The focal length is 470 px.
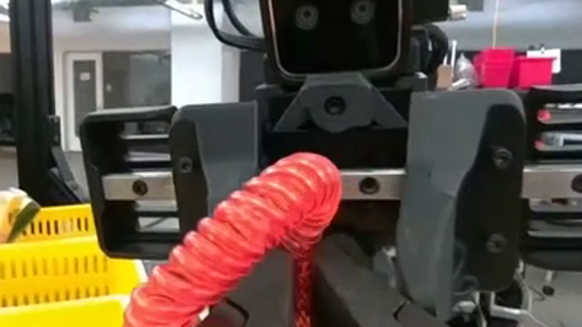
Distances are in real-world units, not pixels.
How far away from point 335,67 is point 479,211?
63 millimetres

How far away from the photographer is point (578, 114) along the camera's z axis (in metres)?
0.148

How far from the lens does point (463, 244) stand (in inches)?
5.37

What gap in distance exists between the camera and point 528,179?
0.145 metres

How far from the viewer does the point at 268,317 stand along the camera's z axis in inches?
2.62

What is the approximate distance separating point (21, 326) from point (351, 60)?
0.201 m

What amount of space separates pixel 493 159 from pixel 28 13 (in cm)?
53.4

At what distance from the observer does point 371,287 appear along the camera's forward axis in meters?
0.080

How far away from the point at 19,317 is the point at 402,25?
21.8 cm

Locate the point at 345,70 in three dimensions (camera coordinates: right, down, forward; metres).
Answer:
(0.017, -0.030, 0.157)

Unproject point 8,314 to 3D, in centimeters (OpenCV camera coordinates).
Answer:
(-14.0, 7.5, 21.6)

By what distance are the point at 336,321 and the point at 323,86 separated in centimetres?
8.9

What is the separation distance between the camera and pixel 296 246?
3.83 inches

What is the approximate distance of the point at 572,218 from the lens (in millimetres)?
155

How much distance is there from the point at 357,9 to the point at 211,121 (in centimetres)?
6.0

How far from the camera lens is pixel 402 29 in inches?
6.00

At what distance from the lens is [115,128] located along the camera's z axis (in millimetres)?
159

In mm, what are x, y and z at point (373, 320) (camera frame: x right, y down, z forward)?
(12, 23, 67)
